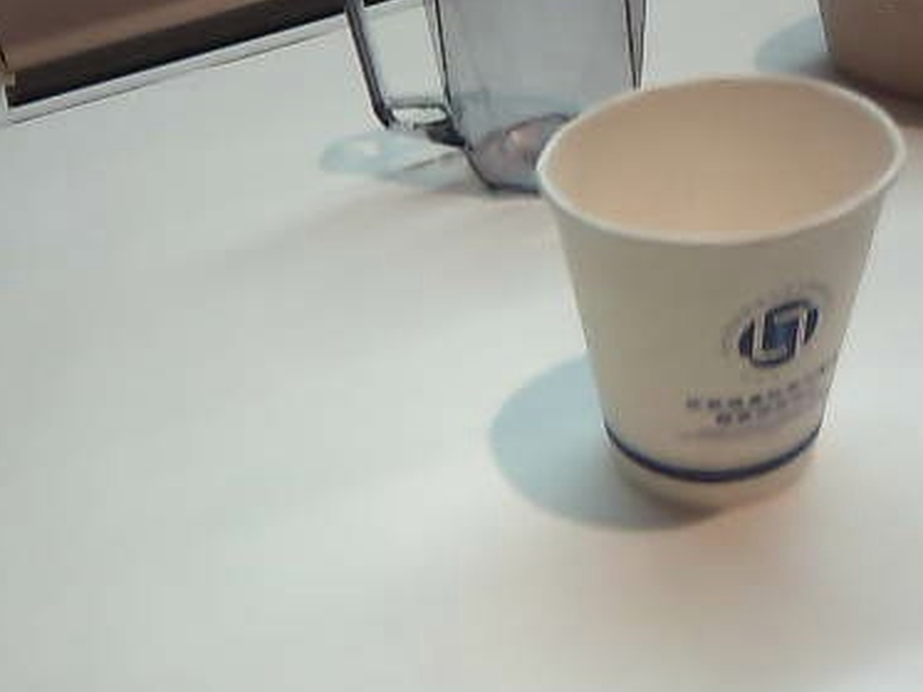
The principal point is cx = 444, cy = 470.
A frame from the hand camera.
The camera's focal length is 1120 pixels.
Input: Give the position of the paper cup in the camera frame (x right, y down, z forward), in centimeters.
Output: 6.8, -6.8, 28.5
